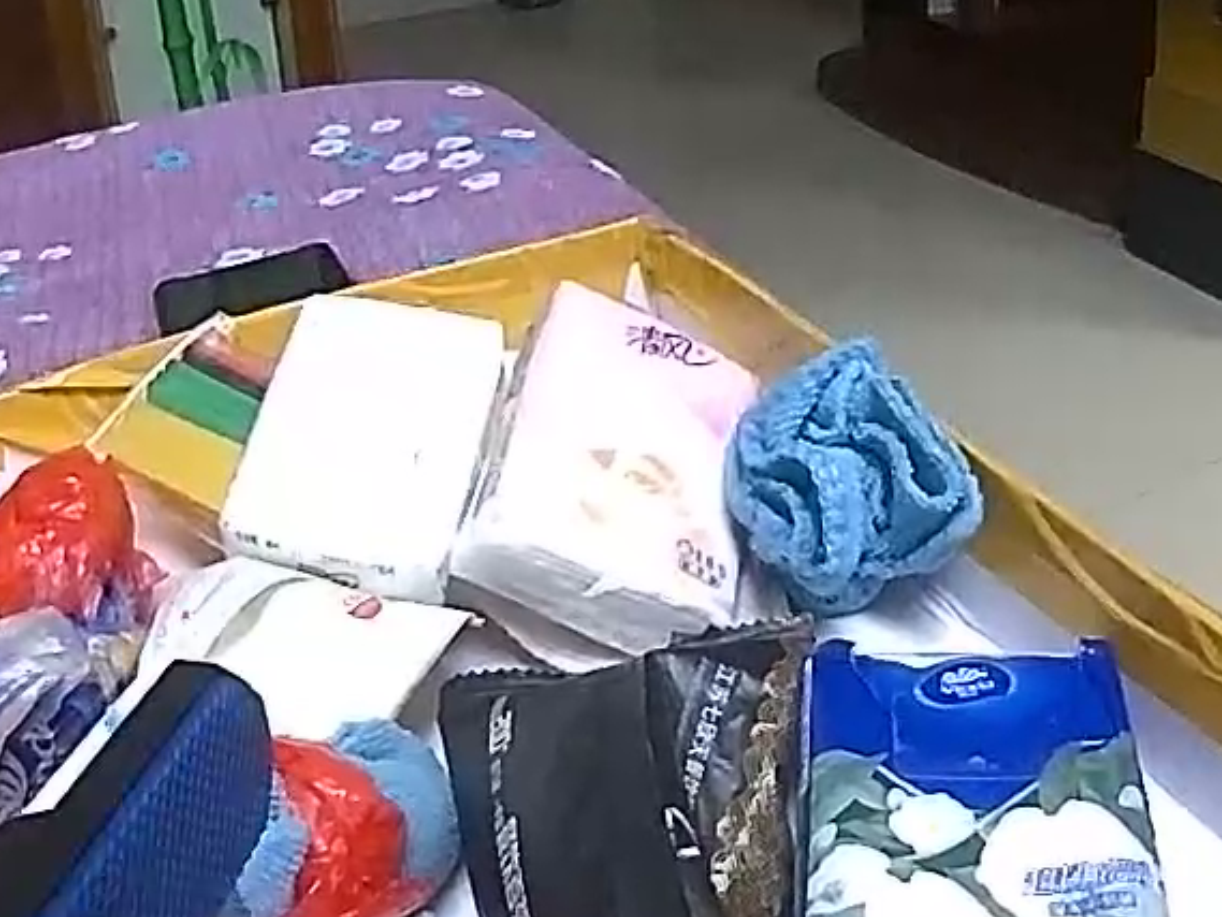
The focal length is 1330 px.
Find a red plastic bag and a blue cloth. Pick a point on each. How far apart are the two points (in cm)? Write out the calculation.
Red plastic bag: pixel (52, 544), depth: about 26.7 cm
Blue cloth: pixel (853, 497), depth: about 25.3 cm
Difference across the image: about 18.5 cm
Depth difference = 26.7 - 25.3 = 1.4 cm
Straight-line distance = sqrt(difference across the image^2 + depth difference^2) = sqrt(18.5^2 + 1.4^2) = 18.6 cm
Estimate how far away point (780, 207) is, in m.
2.707
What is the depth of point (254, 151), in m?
0.667
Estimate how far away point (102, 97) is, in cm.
119.3
